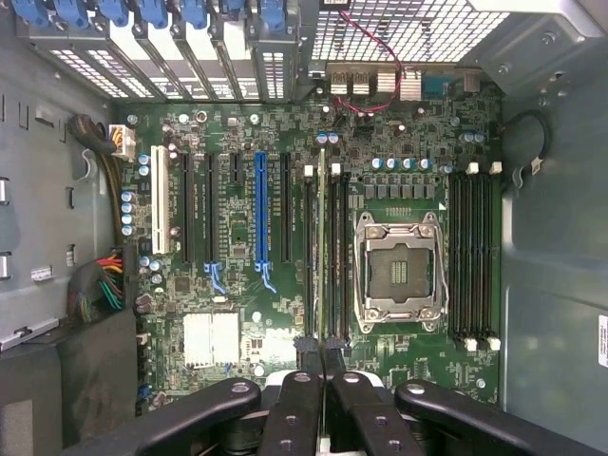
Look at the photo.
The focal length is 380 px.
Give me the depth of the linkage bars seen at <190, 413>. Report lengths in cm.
8.7

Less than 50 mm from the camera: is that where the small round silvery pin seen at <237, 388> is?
No

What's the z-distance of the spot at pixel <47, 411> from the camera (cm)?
19.0

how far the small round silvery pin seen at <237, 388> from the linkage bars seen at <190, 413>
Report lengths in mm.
16

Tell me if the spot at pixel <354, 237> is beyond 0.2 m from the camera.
Yes

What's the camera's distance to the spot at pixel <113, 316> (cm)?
25.6

